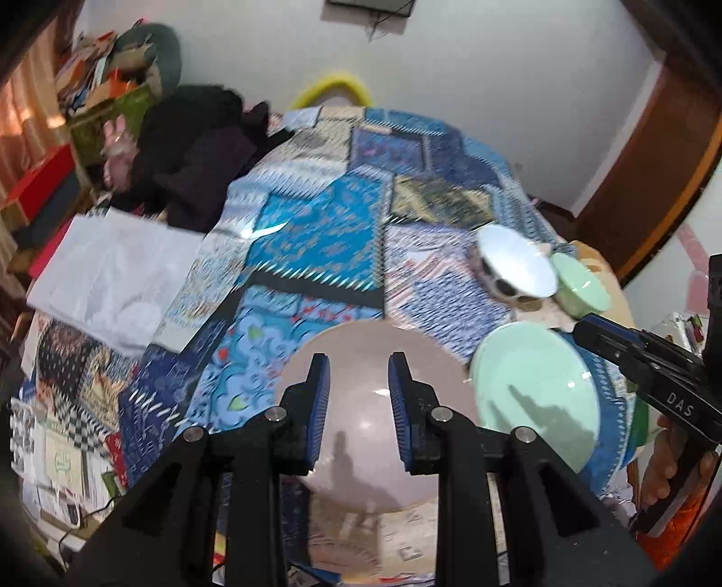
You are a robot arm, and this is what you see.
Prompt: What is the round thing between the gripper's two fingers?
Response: It is a pale pink plate.

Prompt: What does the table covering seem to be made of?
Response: It seems to be made of fabric.

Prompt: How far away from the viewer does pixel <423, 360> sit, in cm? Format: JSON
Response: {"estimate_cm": 22.1}

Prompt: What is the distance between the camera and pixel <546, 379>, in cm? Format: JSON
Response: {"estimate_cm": 26.2}

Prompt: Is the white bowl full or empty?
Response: It looks empty.

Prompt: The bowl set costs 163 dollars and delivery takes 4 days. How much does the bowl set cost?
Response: The bowl set costs 163 dollars.

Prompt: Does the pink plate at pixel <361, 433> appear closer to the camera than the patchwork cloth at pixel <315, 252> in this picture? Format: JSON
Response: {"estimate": true}

